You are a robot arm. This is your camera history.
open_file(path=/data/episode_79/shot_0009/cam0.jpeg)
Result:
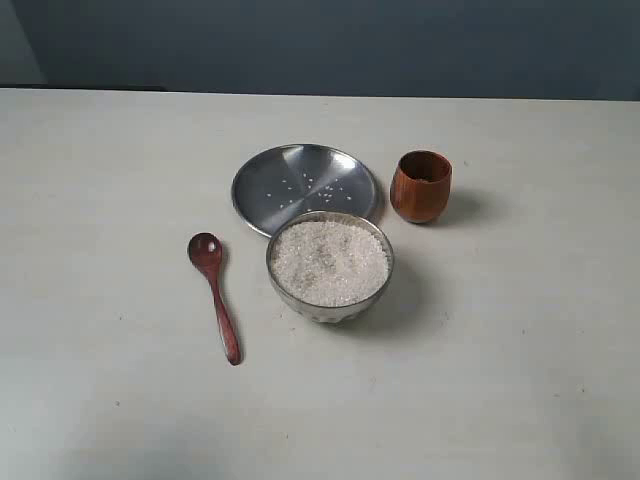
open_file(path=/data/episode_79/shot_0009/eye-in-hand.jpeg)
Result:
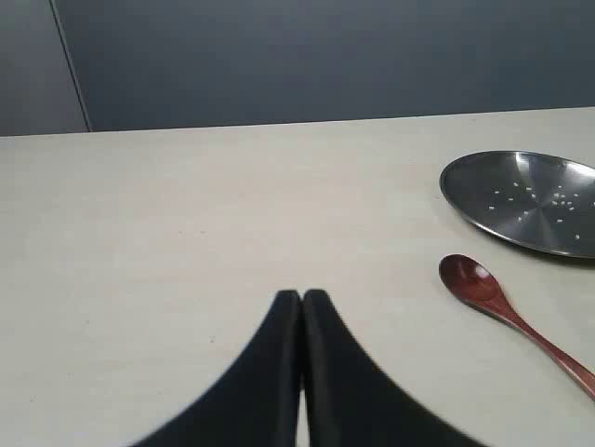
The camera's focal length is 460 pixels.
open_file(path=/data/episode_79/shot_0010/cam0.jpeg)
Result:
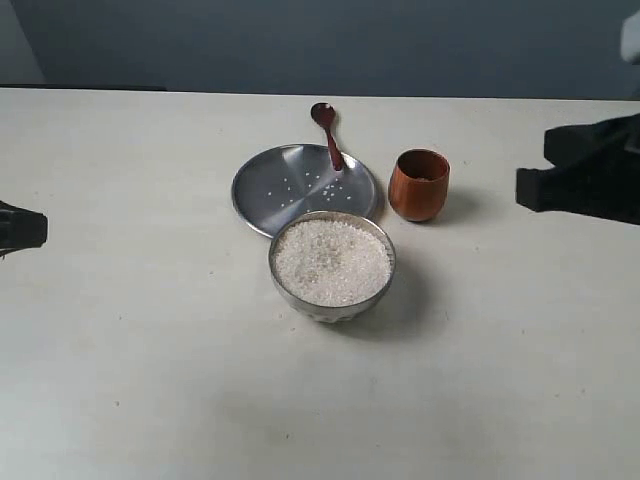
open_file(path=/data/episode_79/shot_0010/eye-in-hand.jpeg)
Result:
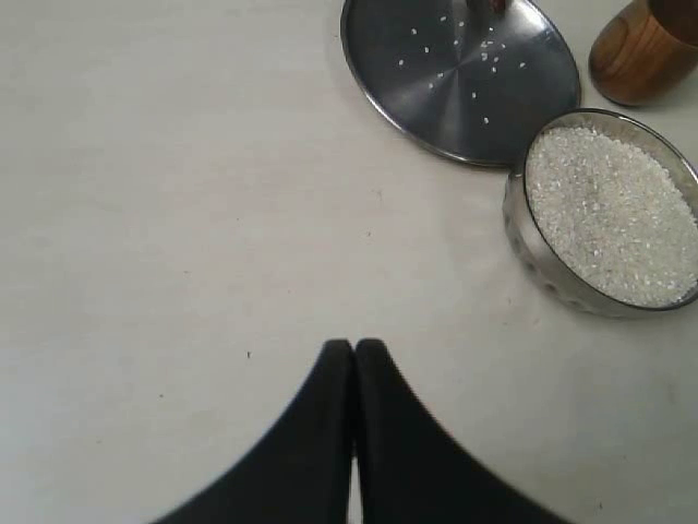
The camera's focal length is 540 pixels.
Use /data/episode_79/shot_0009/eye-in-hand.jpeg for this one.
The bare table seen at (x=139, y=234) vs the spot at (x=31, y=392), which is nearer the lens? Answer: The spot at (x=31, y=392).
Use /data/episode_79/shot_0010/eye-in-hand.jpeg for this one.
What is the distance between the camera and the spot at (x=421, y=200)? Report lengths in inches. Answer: Roughly 14.8in.
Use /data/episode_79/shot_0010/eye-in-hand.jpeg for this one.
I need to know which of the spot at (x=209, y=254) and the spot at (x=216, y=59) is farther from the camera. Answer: The spot at (x=216, y=59).
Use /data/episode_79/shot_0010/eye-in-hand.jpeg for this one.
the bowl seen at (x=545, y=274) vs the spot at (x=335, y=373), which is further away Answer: The bowl seen at (x=545, y=274).
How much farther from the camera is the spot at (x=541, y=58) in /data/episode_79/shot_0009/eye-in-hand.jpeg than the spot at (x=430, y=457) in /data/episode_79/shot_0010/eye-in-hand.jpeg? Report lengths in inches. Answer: 33.0in.
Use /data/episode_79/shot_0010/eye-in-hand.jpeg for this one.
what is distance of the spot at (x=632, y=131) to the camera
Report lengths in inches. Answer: Roughly 14.6in.
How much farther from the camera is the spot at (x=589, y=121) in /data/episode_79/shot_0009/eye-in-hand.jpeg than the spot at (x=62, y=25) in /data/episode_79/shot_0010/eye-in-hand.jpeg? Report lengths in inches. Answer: 12.3in.
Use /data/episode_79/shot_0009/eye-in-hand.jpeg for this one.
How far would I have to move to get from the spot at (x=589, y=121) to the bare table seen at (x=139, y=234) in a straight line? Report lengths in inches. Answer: Roughly 25.2in.
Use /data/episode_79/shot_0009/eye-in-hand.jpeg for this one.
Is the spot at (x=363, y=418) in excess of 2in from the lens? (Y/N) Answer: Y.
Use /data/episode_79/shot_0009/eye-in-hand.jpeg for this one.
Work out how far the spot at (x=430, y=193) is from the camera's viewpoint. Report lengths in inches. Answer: Roughly 20.0in.
